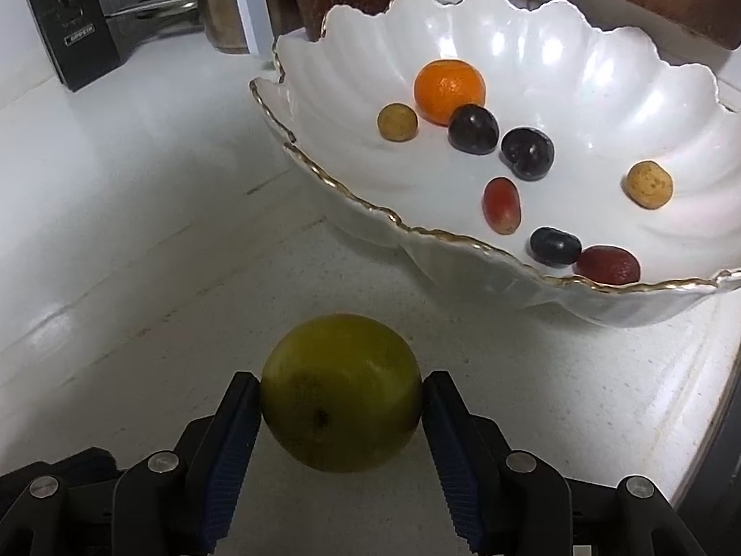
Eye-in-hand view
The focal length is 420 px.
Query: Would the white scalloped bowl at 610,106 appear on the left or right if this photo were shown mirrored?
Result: Left.
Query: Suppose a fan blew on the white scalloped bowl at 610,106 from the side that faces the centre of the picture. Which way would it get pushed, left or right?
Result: Right.
